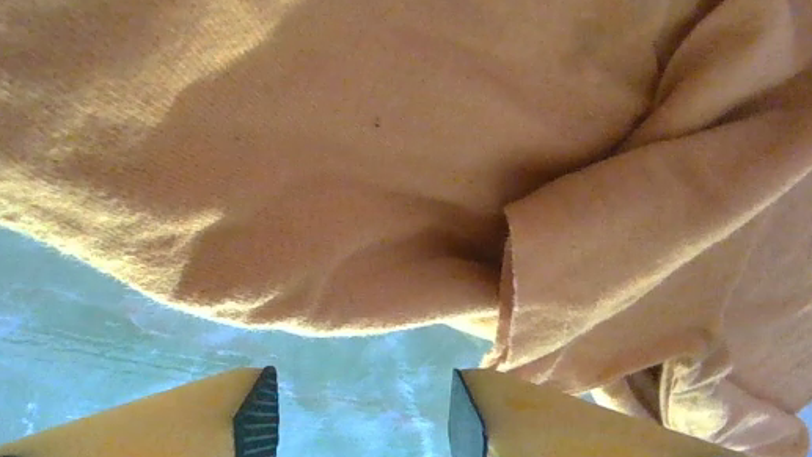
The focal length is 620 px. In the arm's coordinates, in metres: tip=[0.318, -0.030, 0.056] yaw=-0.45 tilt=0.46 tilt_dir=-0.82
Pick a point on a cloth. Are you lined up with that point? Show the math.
Cloth: at (492, 63)
Where the gripper would land: (293, 226)
Gap right in the image: about 0.047 m
Gap up in the image: about 0.020 m
Image right, in the arm's axes = (cos(yaw), sin(yaw)) = (cos(-0.45), sin(-0.45)) = (0.900, -0.435)
Image up, in the arm's axes = (-sin(yaw), cos(yaw)) = (0.435, 0.900)
Move = gap right * image right + gap up * image up = 0.047 * (0.900, -0.435) + 0.020 * (0.435, 0.900) = (0.051, -0.002) m
New position = tip + move = (0.318, -0.030) + (0.051, -0.002) = (0.369, -0.032) m
Distance to move = sqrt(0.051^2 + (-0.002)^2) = 0.051 m
Lined up (within 0.02 m)? 0.051 >= 0.02, so no
